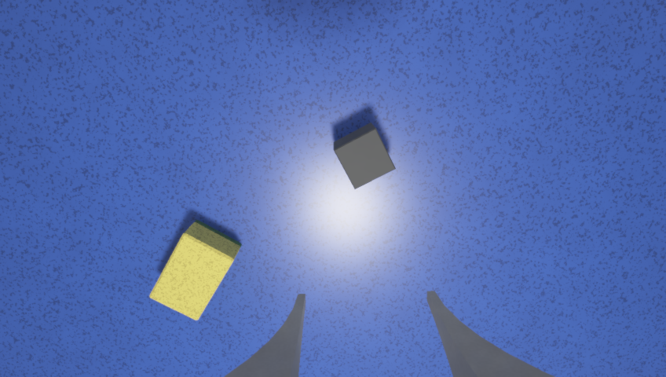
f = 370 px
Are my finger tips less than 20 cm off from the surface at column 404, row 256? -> No.
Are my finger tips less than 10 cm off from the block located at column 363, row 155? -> No.
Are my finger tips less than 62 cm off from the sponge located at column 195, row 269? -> Yes.
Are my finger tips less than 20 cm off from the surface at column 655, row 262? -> No.
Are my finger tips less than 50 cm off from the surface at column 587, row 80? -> Yes.
